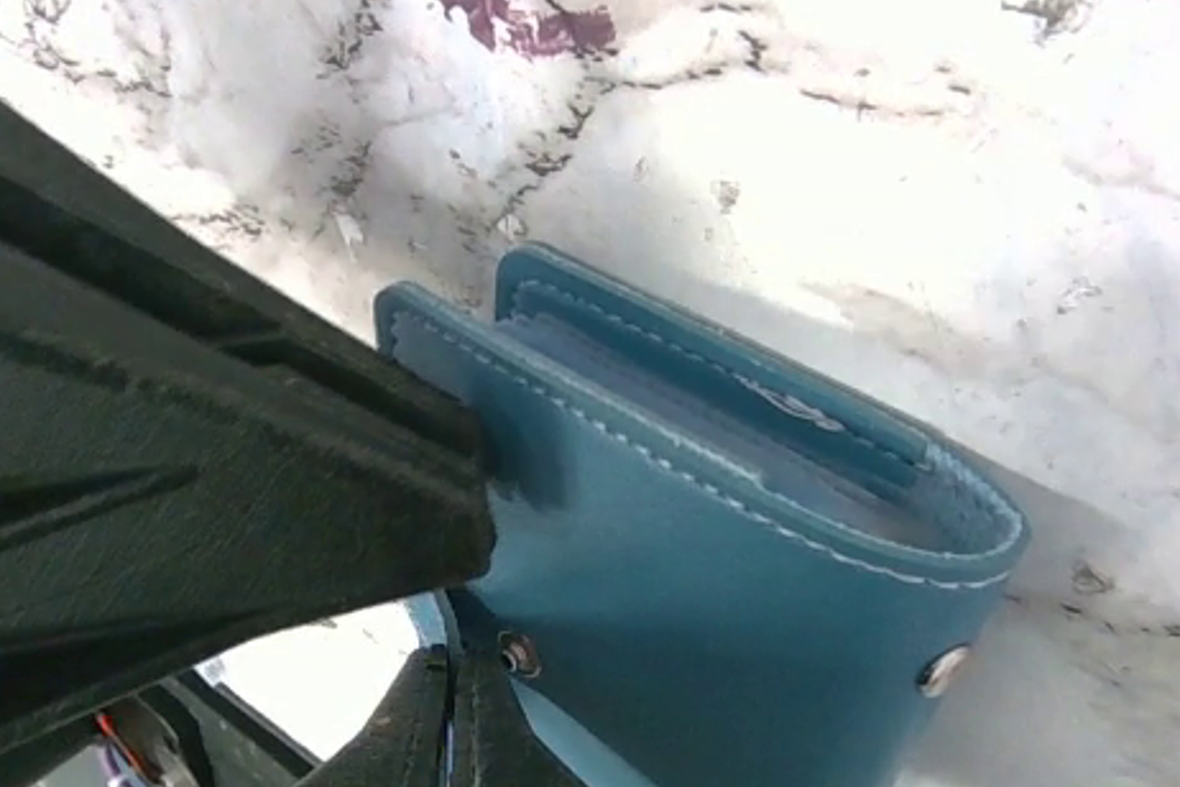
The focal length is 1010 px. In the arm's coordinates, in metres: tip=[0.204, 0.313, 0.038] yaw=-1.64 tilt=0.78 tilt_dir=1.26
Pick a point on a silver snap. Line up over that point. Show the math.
Silver snap: pixel (936, 678)
Spot straight below the gripper: (571, 587)
Offset right in the image ≈ 0.060 m
Offset up in the image ≈ 0.034 m (measured in the arm's xy plane; from this camera angle, the point appears below the landing spot)
Image right, in the arm's axes = (cos(yaw), sin(yaw)) = (cos(-1.64), sin(-1.64)) = (-0.069, -0.998)
Image up, in the arm's axes = (-sin(yaw), cos(yaw)) = (0.998, -0.069)
Move = offset right · image right + offset up · image up = 0.060 · (-0.069, -0.998) + 0.034 · (0.998, -0.069) = (0.030, -0.062) m
Goal = tip + move = (0.204, 0.313) + (0.030, -0.062) = (0.234, 0.251) m
Distance to move = √(0.030² + (-0.062)²) = 0.069 m
Lined up to begin with (within 0.02 m)? 0.069 ≥ 0.02, so no
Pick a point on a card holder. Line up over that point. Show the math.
Card holder: pixel (736, 594)
Spot straight below the gripper: (571, 587)
Offset right in the image ≈ 0.039 m
Offset up in the image ≈ 0.036 m
Image right, in the arm's axes = (cos(yaw), sin(yaw)) = (cos(-1.64), sin(-1.64)) = (-0.069, -0.998)
Image up, in the arm's axes = (-sin(yaw), cos(yaw)) = (0.998, -0.069)
Move = offset right · image right + offset up · image up = 0.039 · (-0.069, -0.998) + 0.036 · (0.998, -0.069) = (0.033, -0.041) m
Goal = tip + move = (0.204, 0.313) + (0.033, -0.041) = (0.237, 0.272) m
Distance to move = √(0.033² + (-0.041)²) = 0.053 m
Lined up to begin with (within 0.02 m)? 0.053 ≥ 0.02, so no
